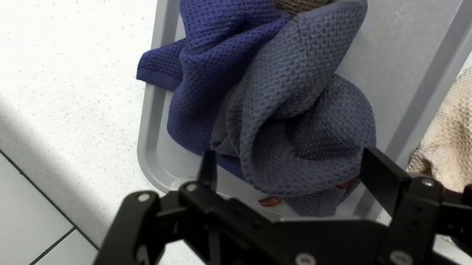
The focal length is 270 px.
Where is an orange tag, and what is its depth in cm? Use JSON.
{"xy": [269, 201], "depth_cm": 34.7}
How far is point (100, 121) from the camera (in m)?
0.369
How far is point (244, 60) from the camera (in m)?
0.228
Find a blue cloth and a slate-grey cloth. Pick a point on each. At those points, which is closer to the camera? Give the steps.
Blue cloth: at (195, 67), depth ~ 20.8 cm
Slate-grey cloth: at (295, 124), depth ~ 28.6 cm
Compare the depths: 20.8 < 28.6
Closer to the camera: blue cloth
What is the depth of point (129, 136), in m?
0.367
